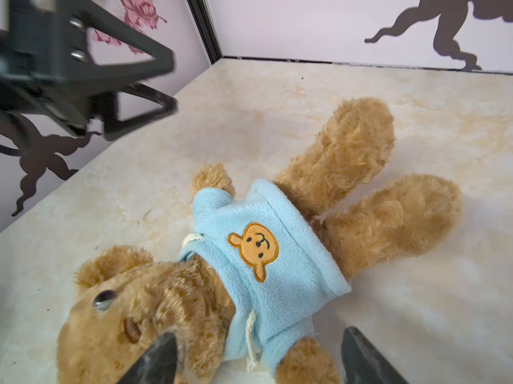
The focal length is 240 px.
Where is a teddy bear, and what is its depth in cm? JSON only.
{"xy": [154, 298], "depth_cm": 15.2}
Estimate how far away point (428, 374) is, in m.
0.183
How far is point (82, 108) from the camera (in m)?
0.196
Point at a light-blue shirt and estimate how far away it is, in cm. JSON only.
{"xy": [259, 261], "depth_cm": 16.4}
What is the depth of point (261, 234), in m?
0.170
